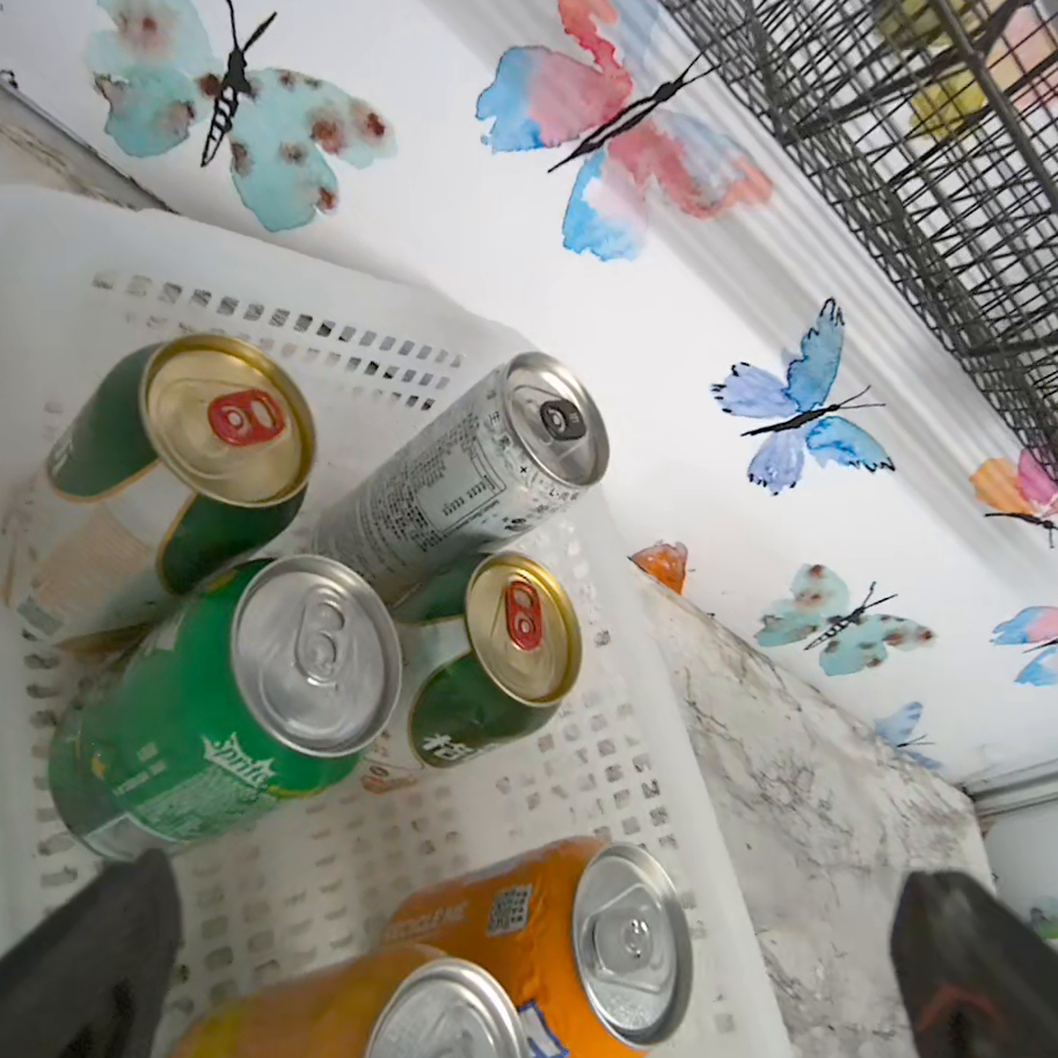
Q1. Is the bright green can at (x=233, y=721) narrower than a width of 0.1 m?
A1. Yes.

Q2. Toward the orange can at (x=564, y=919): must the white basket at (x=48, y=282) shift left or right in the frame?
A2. right

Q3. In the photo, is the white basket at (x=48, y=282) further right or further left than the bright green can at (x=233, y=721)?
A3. left

